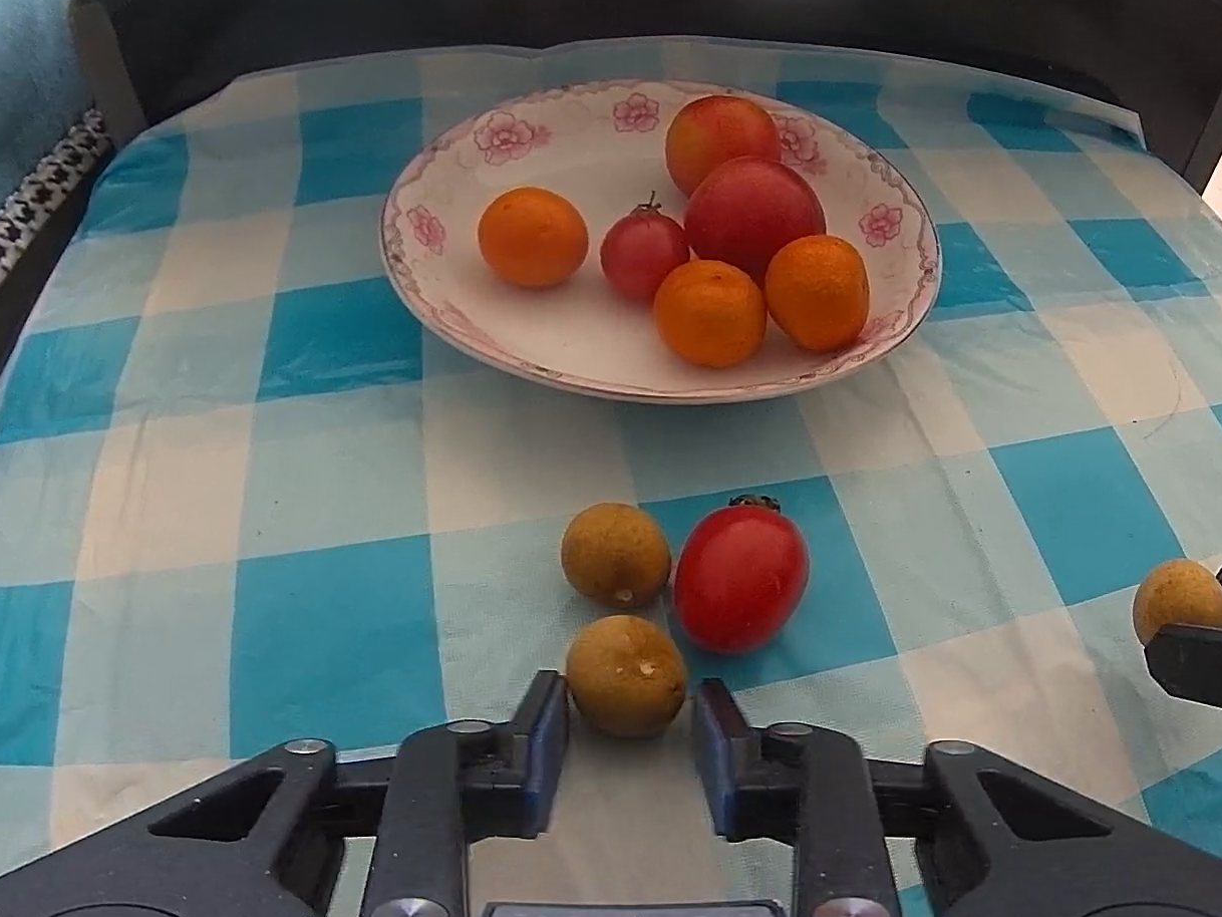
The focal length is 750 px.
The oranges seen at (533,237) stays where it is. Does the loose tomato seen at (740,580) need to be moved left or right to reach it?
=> Left
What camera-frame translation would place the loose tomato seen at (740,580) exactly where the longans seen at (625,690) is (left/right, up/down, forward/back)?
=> Left: 2.6 cm, down: 2.2 cm, back: 1.3 cm
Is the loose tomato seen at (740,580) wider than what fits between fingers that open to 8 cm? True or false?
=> False
